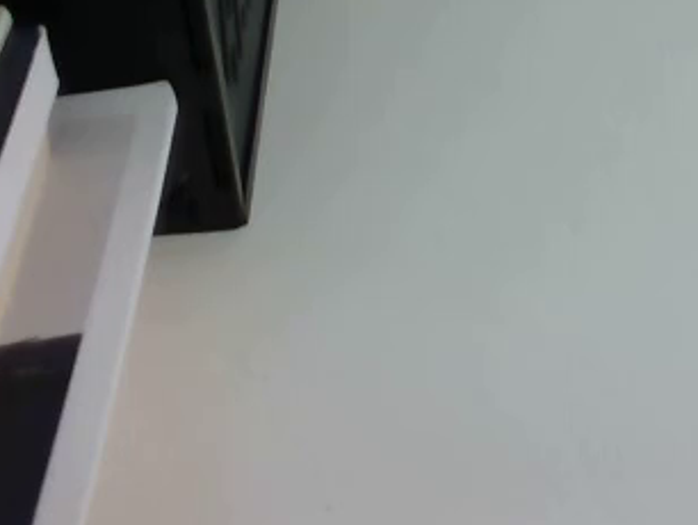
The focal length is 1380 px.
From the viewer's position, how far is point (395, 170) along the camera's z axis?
1.320 ft

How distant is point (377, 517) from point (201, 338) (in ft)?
0.236

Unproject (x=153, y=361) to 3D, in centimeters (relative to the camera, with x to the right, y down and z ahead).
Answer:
(-4.9, 2.5, 35.6)

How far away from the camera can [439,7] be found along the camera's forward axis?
459mm

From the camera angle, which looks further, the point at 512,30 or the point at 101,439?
the point at 512,30

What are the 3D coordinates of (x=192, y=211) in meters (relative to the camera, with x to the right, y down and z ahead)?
(-0.043, -0.014, 0.386)

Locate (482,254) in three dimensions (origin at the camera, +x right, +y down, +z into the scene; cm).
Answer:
(3.6, -0.2, 37.5)

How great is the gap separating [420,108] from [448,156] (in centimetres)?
2.4

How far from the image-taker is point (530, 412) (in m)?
0.336

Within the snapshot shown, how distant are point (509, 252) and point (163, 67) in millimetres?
104

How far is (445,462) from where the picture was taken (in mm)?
328

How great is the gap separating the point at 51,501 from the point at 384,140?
0.586 ft

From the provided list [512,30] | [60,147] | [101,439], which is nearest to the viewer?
[101,439]

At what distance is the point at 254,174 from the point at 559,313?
103 mm

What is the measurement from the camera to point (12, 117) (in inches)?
11.29

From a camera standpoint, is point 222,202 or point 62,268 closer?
point 62,268

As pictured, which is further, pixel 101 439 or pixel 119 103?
pixel 119 103

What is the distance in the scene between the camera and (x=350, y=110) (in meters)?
0.423

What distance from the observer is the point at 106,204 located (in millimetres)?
323

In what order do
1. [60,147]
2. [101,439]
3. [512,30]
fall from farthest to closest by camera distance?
[512,30], [60,147], [101,439]

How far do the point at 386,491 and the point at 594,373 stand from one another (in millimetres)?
62

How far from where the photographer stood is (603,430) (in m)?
0.331

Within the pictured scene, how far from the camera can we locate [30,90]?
0.979ft
